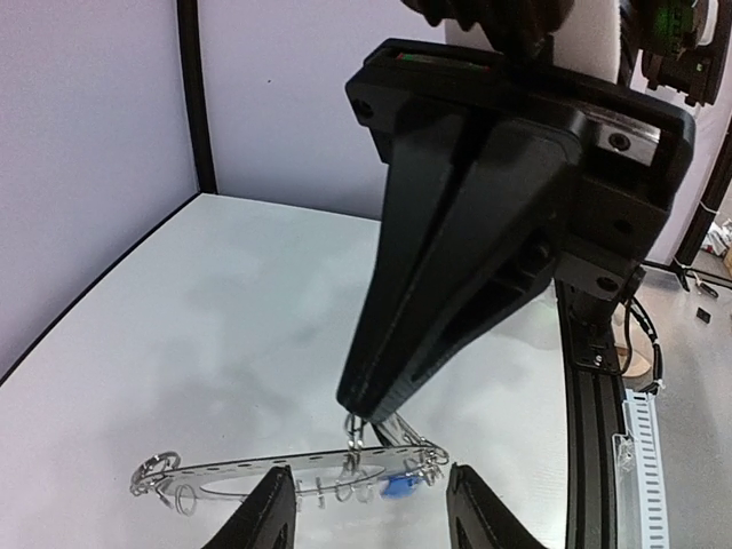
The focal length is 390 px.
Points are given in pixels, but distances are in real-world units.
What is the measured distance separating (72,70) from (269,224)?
0.433 m

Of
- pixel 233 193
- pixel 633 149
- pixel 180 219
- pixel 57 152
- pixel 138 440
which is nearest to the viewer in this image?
pixel 633 149

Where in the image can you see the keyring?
(246, 467)

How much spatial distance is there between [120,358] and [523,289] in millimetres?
489

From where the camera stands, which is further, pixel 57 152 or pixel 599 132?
pixel 57 152

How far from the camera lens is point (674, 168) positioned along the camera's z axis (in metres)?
0.071

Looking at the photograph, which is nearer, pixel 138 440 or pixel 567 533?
pixel 567 533

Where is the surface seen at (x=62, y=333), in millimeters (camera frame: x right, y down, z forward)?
(-431, 83, 457)

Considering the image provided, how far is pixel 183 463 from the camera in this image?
336mm

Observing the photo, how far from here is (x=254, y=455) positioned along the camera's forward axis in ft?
1.158

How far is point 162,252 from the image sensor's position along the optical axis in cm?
61.4

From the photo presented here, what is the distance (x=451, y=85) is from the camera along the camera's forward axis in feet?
0.297

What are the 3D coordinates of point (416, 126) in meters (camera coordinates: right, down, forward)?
(0.015, -0.037, 0.091)

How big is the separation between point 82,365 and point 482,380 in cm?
50.6

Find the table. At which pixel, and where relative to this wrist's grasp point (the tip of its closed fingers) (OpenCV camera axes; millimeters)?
(229, 309), offset (-177, -9, 421)

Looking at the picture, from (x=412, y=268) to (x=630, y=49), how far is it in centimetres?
15.0

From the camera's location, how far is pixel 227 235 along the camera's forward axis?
65.6 cm

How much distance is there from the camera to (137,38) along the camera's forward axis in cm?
52.1

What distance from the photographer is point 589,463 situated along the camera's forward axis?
339 millimetres
